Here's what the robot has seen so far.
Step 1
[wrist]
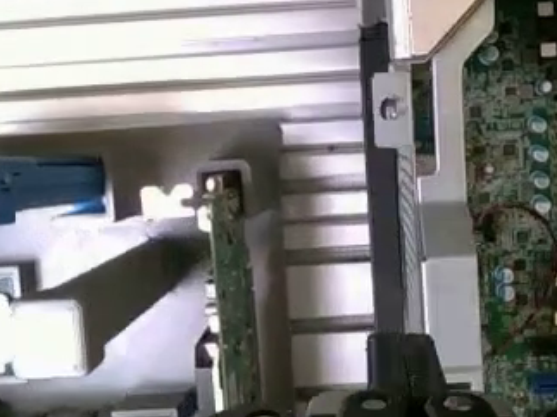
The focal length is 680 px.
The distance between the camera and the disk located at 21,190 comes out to 11 inches.
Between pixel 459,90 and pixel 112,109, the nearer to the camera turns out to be pixel 459,90.
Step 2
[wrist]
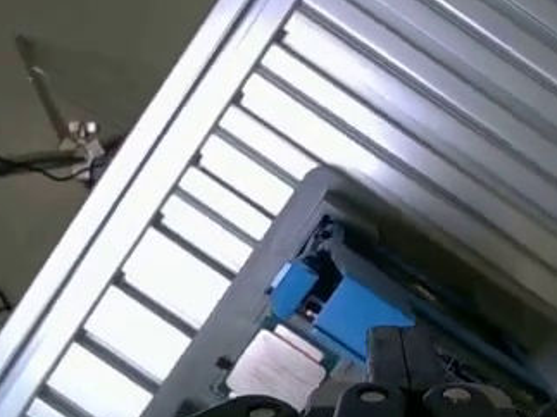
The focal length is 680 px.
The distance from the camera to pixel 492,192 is 14 inches.
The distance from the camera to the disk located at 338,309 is 8 inches.
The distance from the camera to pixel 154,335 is 15 inches.
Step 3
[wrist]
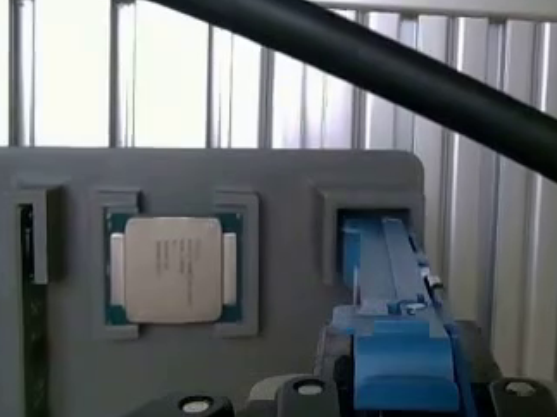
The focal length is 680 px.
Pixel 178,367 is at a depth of 11 inches.
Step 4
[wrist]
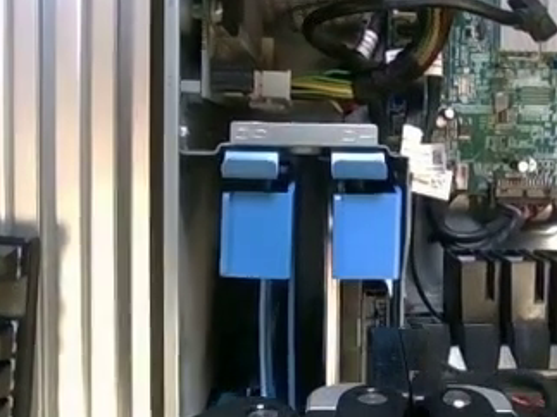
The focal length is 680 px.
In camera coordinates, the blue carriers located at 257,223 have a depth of 8 inches.
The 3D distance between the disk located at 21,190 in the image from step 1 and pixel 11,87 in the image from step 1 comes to 6 inches.
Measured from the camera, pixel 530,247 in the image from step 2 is 14 inches away.
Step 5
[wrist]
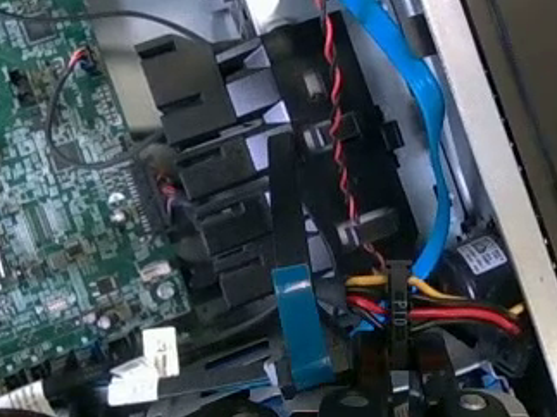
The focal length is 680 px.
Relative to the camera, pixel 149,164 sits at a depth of 12 inches.
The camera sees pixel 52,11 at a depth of 12 inches.
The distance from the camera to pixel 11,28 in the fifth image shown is 12 inches.
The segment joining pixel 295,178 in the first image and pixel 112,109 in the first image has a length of 4 inches.
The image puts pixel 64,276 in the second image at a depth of 15 inches.
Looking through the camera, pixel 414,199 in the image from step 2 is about 14 inches away.
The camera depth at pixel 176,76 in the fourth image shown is 8 inches.
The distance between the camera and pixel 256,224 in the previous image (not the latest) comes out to 8 inches.
